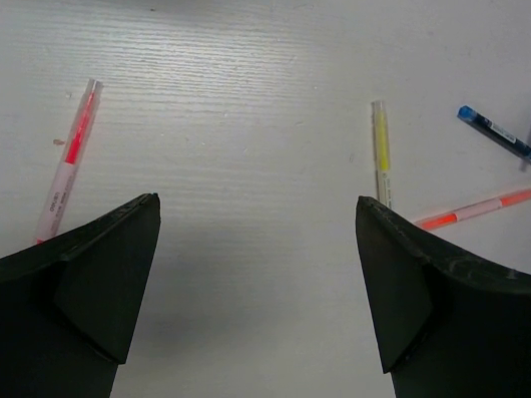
To nest the yellow pen near (382, 142) onto the pink pen near (73, 157), which horizontal direction must the yellow pen near (382, 142) move as the camera sees it: right or left?
1: left
2: right
-> 1
Does moving the pink pen near (73, 157) rightward, as the camera sees it, eat into the gap between it and the yellow pen near (382, 142)?
1: yes
2: no
-> 1
